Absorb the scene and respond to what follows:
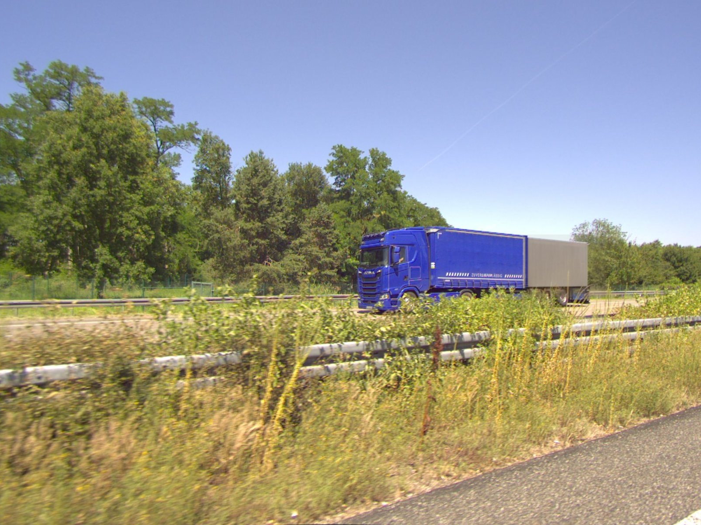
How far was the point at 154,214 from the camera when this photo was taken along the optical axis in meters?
30.0

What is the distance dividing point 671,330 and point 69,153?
3065cm

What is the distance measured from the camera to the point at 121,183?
27596 millimetres

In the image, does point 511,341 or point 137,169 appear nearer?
point 511,341

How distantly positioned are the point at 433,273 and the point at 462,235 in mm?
2707

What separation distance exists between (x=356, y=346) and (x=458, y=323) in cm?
151

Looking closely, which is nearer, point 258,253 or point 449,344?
point 449,344

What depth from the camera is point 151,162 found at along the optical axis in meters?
31.8

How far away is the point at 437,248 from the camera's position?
21.3 meters

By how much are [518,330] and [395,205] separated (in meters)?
72.0

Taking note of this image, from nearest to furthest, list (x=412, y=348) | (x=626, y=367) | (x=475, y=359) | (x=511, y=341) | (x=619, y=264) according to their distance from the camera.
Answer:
(x=412, y=348)
(x=475, y=359)
(x=511, y=341)
(x=626, y=367)
(x=619, y=264)

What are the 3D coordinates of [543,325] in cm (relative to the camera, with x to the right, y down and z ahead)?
(239, 76, 547)

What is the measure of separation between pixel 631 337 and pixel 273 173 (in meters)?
49.8

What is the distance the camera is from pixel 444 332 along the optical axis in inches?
198

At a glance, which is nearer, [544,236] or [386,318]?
[386,318]

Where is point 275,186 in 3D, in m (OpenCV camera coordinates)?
(-8.95, -8.73, 51.23)

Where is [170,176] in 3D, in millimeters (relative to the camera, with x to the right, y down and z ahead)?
(-22736, -10452, 53425)

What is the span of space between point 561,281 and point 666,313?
20384 millimetres

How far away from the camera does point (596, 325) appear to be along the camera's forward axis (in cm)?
612

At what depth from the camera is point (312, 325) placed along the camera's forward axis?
4350 millimetres

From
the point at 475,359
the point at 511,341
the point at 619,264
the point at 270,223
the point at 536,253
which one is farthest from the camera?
the point at 619,264

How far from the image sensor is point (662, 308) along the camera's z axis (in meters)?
7.90

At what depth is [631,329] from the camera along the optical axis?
6.58m
